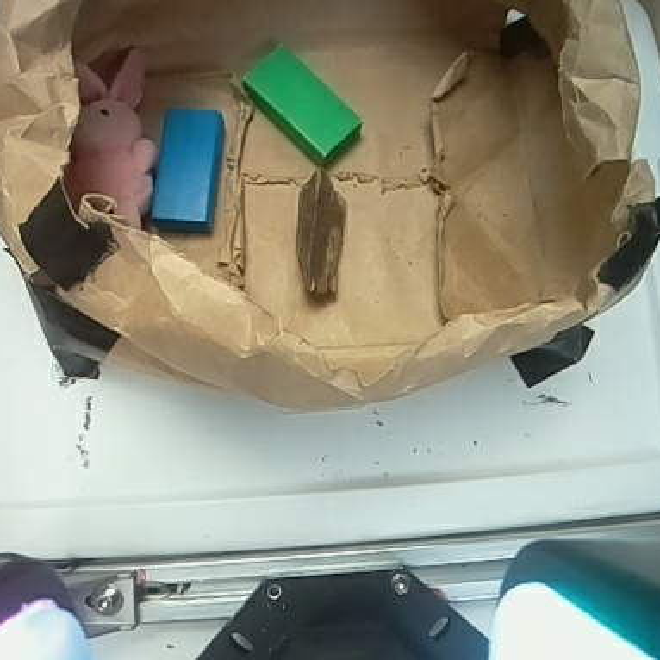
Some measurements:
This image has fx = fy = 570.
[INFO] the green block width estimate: 0.03 m.
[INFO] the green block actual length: 0.06 m.
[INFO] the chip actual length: 0.07 m.
